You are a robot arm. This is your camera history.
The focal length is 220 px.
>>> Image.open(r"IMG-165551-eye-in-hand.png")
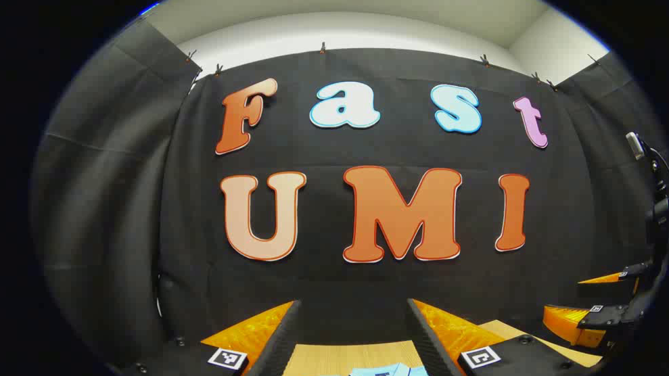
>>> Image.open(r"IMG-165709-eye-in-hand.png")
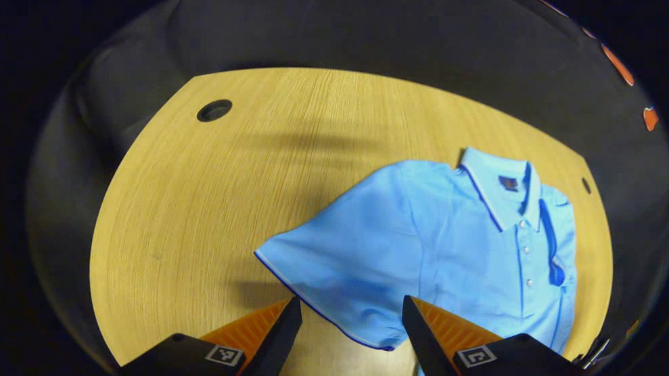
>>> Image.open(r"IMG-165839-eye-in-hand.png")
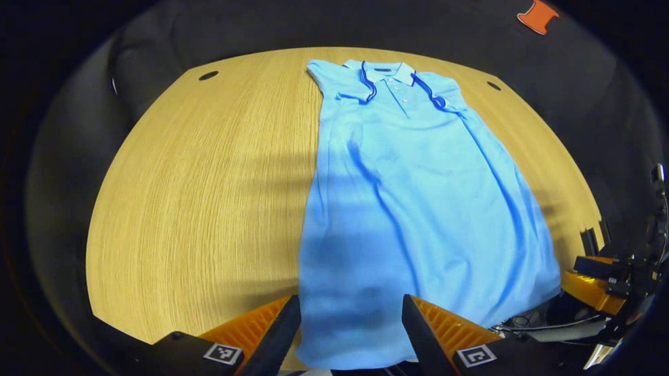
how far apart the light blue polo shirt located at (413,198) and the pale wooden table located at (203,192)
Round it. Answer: 25 cm
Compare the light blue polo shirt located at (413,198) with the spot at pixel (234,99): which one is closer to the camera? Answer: The light blue polo shirt located at (413,198)
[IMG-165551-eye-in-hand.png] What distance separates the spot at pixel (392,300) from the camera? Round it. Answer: 60 cm
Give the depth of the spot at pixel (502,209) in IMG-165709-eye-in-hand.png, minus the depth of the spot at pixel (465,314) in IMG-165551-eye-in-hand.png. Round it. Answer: -36 cm
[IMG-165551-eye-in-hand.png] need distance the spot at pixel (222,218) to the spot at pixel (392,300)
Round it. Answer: 66 cm
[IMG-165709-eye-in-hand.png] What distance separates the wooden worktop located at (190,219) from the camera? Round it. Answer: 19 cm
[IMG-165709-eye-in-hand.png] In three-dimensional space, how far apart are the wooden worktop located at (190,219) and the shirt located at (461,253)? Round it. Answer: 28 cm
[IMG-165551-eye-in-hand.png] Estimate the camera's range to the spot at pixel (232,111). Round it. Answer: 74 cm
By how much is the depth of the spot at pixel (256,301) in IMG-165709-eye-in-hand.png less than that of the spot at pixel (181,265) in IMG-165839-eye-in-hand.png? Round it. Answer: 3 cm
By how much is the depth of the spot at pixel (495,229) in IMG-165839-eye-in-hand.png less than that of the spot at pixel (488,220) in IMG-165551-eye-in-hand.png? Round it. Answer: 38 cm
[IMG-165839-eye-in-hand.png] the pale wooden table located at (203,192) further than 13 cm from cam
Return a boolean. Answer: True
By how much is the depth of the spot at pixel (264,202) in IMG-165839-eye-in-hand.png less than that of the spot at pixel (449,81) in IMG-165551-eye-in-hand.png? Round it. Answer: 47 cm
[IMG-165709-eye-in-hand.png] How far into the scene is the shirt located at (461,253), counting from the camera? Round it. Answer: 18 cm
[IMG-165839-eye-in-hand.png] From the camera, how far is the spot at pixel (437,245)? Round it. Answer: 19 cm
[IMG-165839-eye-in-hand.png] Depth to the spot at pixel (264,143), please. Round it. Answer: 28 cm
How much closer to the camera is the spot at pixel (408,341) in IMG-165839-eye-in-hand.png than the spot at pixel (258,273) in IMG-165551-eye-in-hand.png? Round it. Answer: 49 cm
